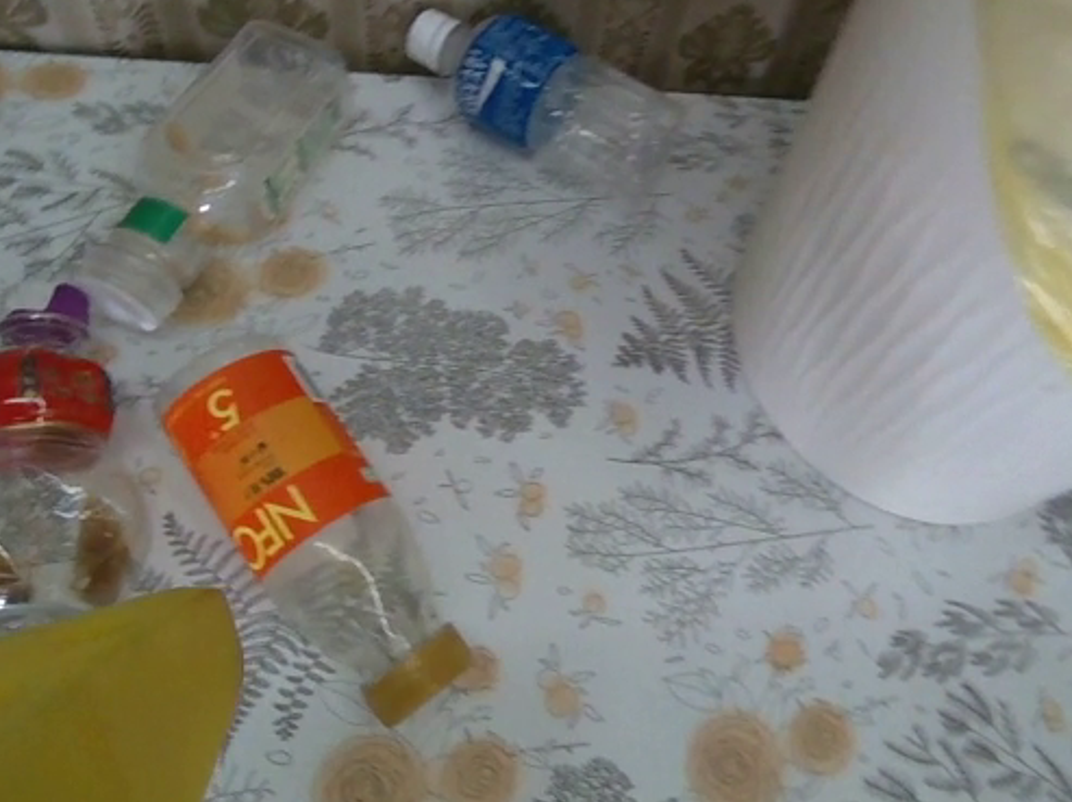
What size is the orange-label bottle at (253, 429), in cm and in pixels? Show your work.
Real size ≈ 7.3 cm
Edges: (216, 372), (319, 528)
Size in the image = √((319 - 216)² + (528 - 372)²) = 187 px
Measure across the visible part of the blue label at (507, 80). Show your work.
Real size ≈ 6.4 cm
Edges: (484, 126), (536, 24)
Size in the image = √((536 - 484)² + (126 - 24)²) = 114 px
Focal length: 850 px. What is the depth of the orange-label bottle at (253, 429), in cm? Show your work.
Distance = focal length · real size / size in the image = 850 · 7.3 / 187 = 33.2 cm
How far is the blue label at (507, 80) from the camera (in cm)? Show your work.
Distance = focal length · real size / size in the image = 850 · 6.4 / 114 = 47.7 cm
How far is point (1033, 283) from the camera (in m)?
0.27
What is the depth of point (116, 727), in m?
0.07
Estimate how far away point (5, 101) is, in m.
0.44
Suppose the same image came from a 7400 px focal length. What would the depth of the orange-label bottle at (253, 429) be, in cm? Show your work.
Distance = focal length · real size / size in the image = 7400 · 7.3 / 187 = 288.9 cm
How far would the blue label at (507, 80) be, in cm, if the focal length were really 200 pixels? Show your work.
Distance = focal length · real size / size in the image = 200 · 6.4 / 114 = 11.2 cm
